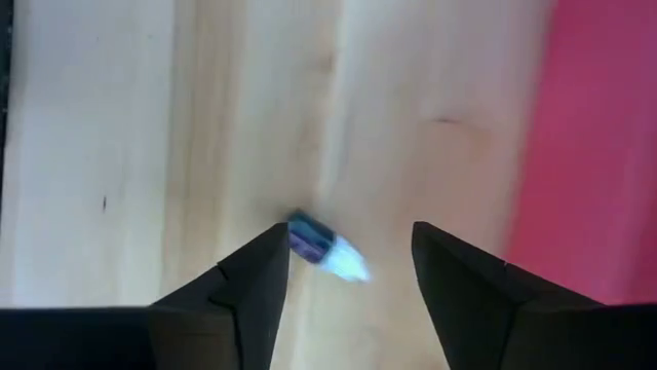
the small bottle at (x=326, y=247) lateral offset from jaws: Left by 1.1 cm
forward gap from fingertips along the gripper's axis to the small bottle at (x=326, y=247): 4.2 cm
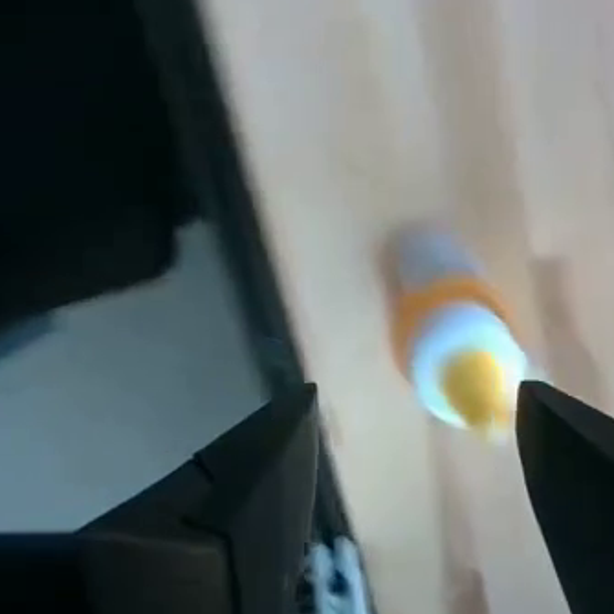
the small orange-capped bottle at (x=448, y=345) lateral offset from jaws: Right by 0.6 cm
forward gap from fingertips along the gripper's axis to the small orange-capped bottle at (x=448, y=345): 3.3 cm
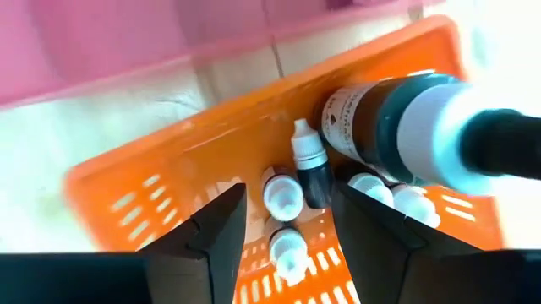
the orange basket at (x=128, y=203) lateral offset from jaws: Left by 7.1 cm
forward gap from fingertips along the gripper's axis to the orange basket at (x=128, y=203): 0.6 cm
